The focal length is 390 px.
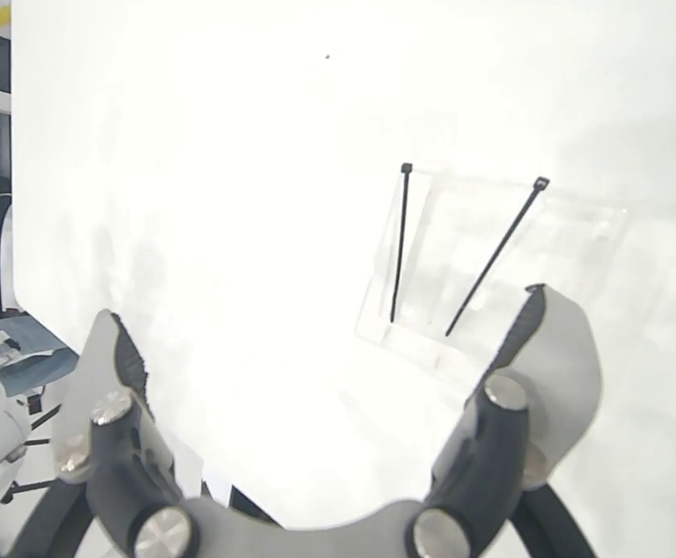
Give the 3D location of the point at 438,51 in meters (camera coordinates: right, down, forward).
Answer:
(0.056, -0.125, 0.207)

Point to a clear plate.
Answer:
[588,242]

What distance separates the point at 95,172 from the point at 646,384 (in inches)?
20.14

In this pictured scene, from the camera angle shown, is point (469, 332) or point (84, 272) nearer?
point (469, 332)

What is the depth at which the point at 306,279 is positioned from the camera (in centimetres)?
26.5

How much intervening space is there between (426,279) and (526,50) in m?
0.12

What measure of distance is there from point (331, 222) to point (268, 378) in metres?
0.14

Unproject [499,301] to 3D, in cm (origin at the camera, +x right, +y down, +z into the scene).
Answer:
(8.8, 1.2, 20.2)

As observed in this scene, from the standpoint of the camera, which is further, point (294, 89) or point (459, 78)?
point (294, 89)

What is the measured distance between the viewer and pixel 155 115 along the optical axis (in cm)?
33.8

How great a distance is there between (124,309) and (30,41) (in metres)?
0.39

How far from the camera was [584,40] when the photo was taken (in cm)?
17.6

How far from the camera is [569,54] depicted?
17.9 centimetres

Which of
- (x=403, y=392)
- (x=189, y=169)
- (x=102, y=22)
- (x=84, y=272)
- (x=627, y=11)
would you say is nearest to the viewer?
(x=627, y=11)

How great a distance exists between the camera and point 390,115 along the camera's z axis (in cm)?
22.4

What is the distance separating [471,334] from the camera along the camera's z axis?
21.0cm

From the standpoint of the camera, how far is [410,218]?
223 millimetres

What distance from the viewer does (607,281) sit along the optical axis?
179 mm
